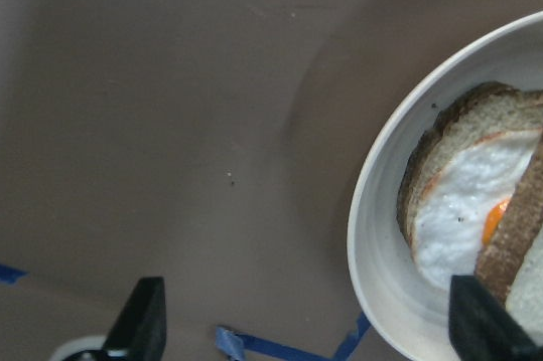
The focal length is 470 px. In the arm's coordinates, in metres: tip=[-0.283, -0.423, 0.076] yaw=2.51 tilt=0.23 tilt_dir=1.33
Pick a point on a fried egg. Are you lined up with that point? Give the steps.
Fried egg: pixel (480, 177)
Going straight down, the gripper lands at: (279, 193)
Error right in the image ≈ 0.087 m
Error up in the image ≈ 0.013 m
Image right, in the arm's axes = (cos(yaw), sin(yaw)) = (cos(2.51), sin(2.51)) = (-0.807, 0.590)
Image up, in the arm's axes = (-sin(yaw), cos(yaw)) = (-0.590, -0.807)
Move = error right × image right + error up × image up = 0.087 × (-0.807, 0.590) + 0.013 × (-0.590, -0.807) = (-0.078, 0.041) m
Target = tip + move = (-0.283, -0.423) + (-0.078, 0.041) = (-0.361, -0.382) m
Distance to move = √((-0.078)² + 0.041²) = 0.088 m
Lined up (within 0.02 m)? 0.088 ≥ 0.02, so no
